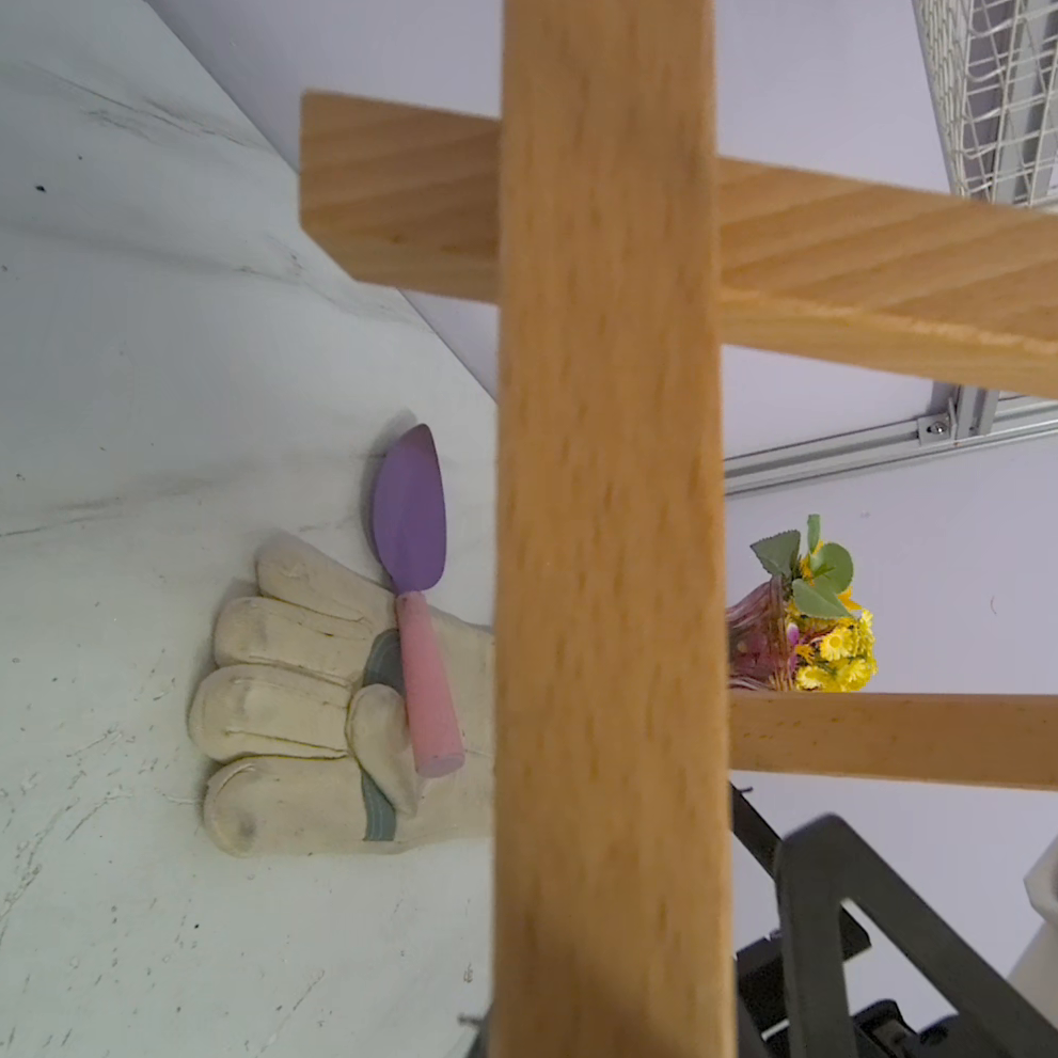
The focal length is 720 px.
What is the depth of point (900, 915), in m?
0.155
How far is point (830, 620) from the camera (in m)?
0.470
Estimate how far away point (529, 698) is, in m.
0.071
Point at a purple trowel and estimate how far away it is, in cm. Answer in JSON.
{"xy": [408, 504], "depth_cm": 45.4}
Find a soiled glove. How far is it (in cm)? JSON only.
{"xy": [315, 784], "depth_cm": 33.5}
